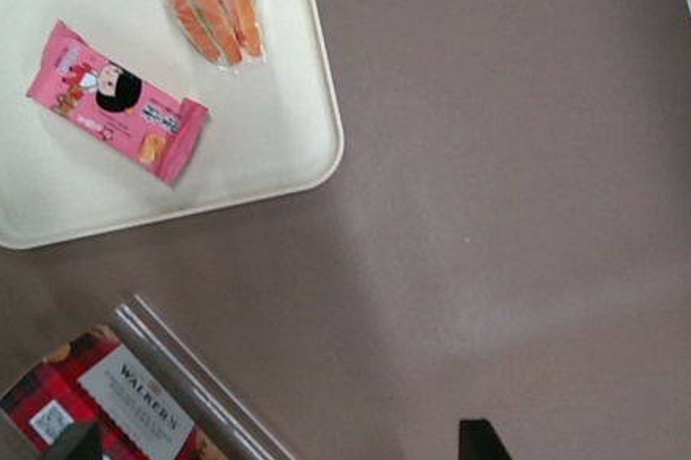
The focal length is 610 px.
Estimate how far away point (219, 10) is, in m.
0.37
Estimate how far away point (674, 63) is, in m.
0.43
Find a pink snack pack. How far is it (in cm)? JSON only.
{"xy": [123, 111], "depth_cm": 39.5}
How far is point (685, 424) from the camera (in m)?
0.45
